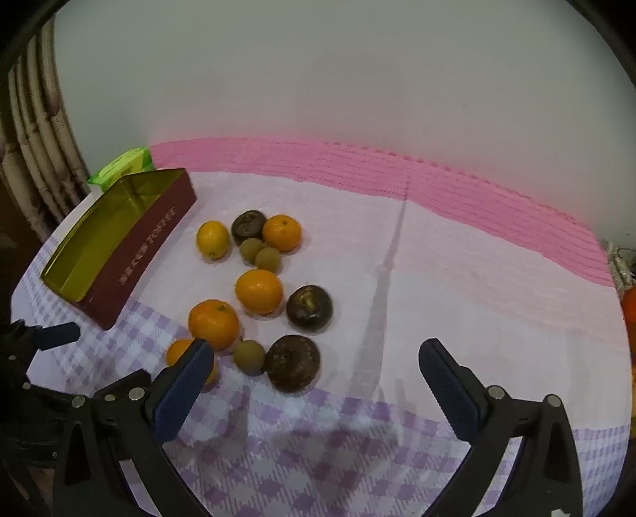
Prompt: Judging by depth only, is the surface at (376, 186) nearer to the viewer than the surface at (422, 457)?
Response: No

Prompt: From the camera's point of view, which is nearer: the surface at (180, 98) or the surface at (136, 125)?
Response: The surface at (180, 98)

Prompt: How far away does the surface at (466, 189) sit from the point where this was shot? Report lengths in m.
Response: 0.326 meters

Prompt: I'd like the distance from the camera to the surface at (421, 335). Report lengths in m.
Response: 0.187 meters

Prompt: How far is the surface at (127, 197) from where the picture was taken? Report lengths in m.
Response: 0.337 meters

